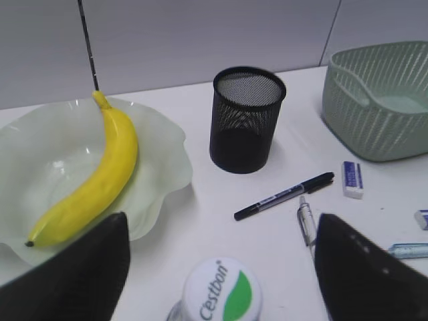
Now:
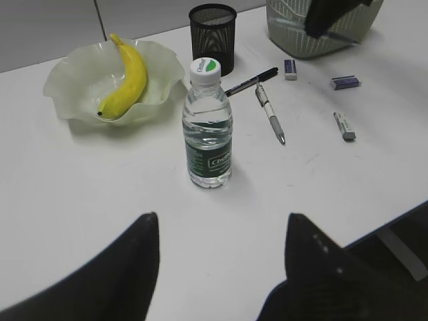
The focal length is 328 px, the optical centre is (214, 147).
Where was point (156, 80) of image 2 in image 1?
[149, 169]
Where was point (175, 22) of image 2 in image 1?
[195, 75]
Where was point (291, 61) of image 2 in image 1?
[354, 165]
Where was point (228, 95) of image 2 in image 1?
[254, 212]
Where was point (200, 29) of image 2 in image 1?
[227, 108]
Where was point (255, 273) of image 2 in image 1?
out of view
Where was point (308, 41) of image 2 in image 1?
[385, 139]
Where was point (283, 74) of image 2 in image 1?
[341, 185]
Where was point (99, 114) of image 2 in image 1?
[29, 244]
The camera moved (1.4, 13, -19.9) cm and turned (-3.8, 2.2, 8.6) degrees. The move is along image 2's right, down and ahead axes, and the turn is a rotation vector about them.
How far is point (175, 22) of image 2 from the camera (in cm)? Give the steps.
Same point in image 1: (195, 75)
Lens distortion: small
With the camera's turn undone = (195, 75) rotated by (3.8, -2.2, -8.6) degrees = (170, 56)
Disparity in y = 56 - 22 = 34 px
Pixels from centre = 56 - 147 = -91 px
Depth = (focal length * move down - pixels from centre * move ahead) / disparity = (328 * 13 - (-91) * (-19.9)) / 34 = (4264 - 1810.9) / 34 = 2453.1 / 34 = 72.1 cm
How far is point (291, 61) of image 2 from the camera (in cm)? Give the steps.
Same point in image 1: (354, 165)
Lens distortion: small
With the camera's turn undone = (354, 165) rotated by (3.8, -2.2, -8.6) degrees = (339, 123)
Disparity in y = 123 - 61 = 62 px
Pixels from centre = 123 - 147 = -24 px
Depth = (focal length * move down - pixels from centre * move ahead) / disparity = (328 * 13 - (-24) * (-19.9)) / 62 = (4264 - 477.6) / 62 = 3786.4 / 62 = 61.1 cm
